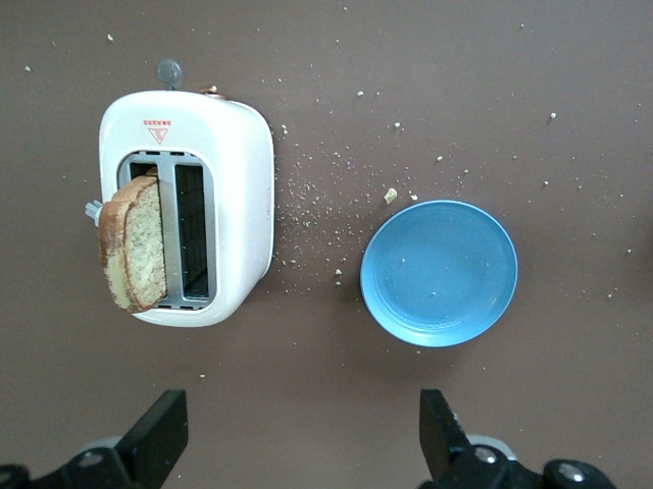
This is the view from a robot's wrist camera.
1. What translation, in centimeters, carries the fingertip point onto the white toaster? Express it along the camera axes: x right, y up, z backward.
(-9.4, 15.3, -17.1)
